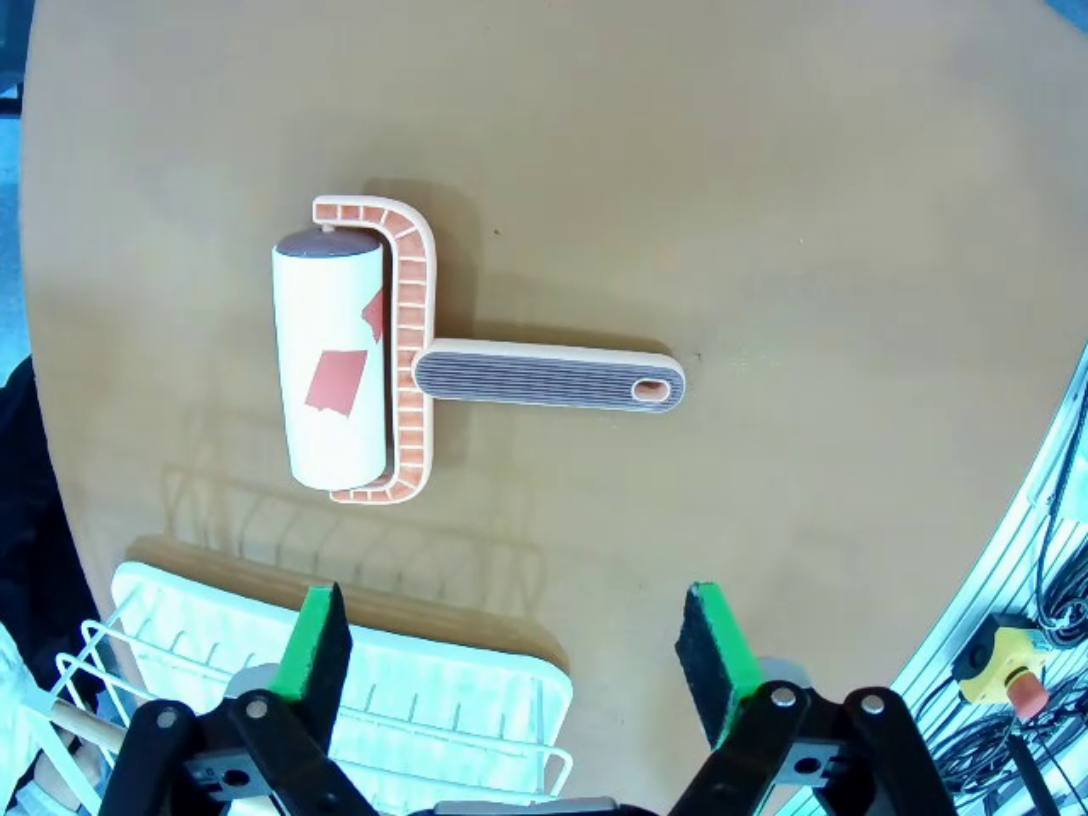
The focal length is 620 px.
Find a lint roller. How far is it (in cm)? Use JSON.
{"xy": [349, 376], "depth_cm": 23.5}
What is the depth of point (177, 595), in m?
0.319
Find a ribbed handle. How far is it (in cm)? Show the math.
Location: (544, 379)
Endpoints: (415, 367), (685, 383)
Size in the image = √((685 − 415)² + (383 − 367)²) = 270 px
True size ≈ 11.1 cm
Depth = focal length × true size ÷ size in the image = 620 × 11.1 ÷ 270 = 25.5 cm
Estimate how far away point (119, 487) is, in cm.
32.5
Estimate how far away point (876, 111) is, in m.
0.204
